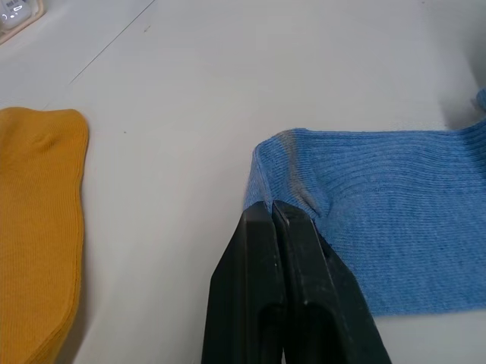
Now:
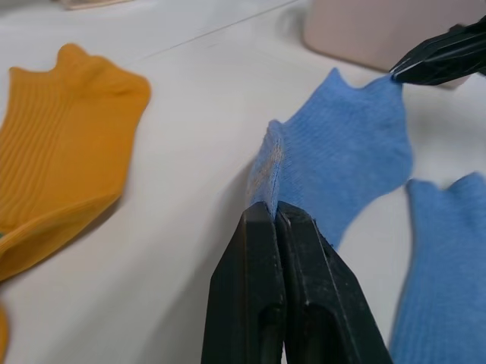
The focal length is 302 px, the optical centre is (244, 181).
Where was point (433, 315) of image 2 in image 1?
out of view
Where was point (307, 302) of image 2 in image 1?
on the gripper
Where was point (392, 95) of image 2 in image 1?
out of view
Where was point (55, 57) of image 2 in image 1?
out of view
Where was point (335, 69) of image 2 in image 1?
out of view
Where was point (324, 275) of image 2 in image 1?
on the gripper
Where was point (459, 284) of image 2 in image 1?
out of view
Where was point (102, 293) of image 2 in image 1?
out of view
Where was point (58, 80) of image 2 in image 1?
out of view
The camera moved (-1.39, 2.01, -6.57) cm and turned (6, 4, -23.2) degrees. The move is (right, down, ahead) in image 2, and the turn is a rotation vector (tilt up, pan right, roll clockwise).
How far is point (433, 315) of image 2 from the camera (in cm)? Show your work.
Same point in image 1: out of view, so can't triangulate
Depth by eye ~ 14.8 cm
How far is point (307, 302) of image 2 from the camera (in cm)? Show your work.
Same point in image 1: it moves with the camera, so can't triangulate
Depth by eye ~ 5.6 cm
